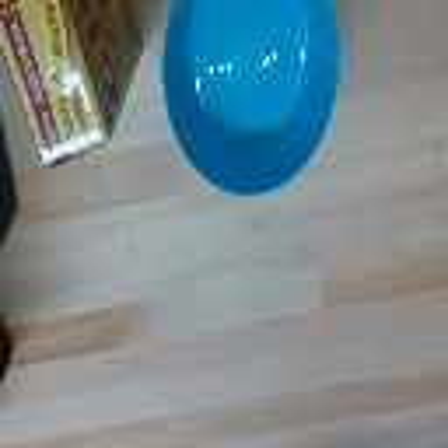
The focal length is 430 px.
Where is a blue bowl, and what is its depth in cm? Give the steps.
Position in the image: (250, 92)
Opposite edges: (166, 98), (334, 98)
Span in pixels = 334 - 166 = 168 px
True span ~ 13.0 cm
Depth = focal length * true span / span in pixels = 430 * 13.0 / 168 = 33.3 cm
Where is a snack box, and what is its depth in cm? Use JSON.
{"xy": [68, 75], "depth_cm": 21.8}
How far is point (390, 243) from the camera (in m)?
0.40
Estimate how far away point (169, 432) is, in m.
0.48
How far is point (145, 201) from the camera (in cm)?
38.7
